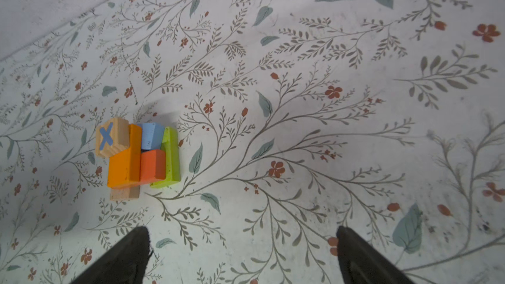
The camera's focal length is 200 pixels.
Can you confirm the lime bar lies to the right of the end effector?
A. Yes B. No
B
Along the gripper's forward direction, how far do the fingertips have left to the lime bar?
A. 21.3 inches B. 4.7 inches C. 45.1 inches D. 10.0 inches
B
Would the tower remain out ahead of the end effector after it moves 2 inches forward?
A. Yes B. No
A
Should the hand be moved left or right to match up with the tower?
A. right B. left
B
